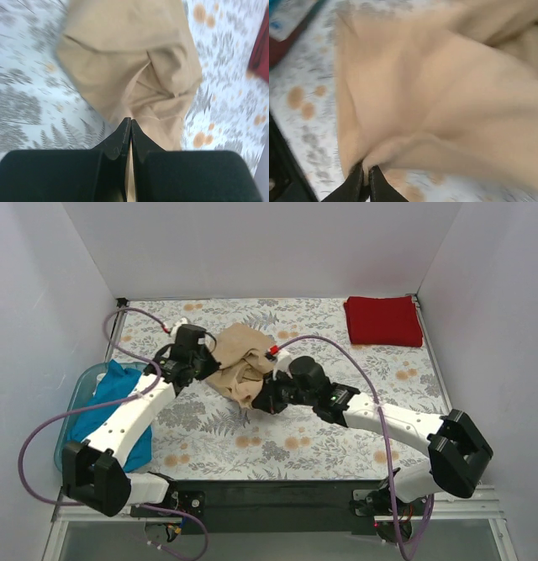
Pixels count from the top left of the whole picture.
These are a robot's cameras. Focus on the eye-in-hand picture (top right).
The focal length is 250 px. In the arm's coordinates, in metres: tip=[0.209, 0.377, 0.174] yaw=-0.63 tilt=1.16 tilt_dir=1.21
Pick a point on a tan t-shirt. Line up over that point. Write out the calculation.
Tan t-shirt: pixel (446, 100)
Where the gripper would land: (441, 179)
Offset right in the picture ≈ 0.027 m
Offset up in the picture ≈ 0.064 m
Picture right, in the arm's axes = (cos(yaw), sin(yaw)) = (cos(-0.63), sin(-0.63)) = (0.808, -0.589)
Picture up, in the arm's axes = (-sin(yaw), cos(yaw)) = (0.589, 0.808)
Move = offset right · picture right + offset up · picture up = 0.027 · (0.808, -0.589) + 0.064 · (0.589, 0.808) = (0.060, 0.036) m
Goal = tip + move = (0.209, 0.377) + (0.060, 0.036) = (0.269, 0.413) m
Length of the move = √(0.060² + 0.036²) = 0.070 m
Already lined up (within 0.02 m)? 0.070 ≥ 0.02, so no
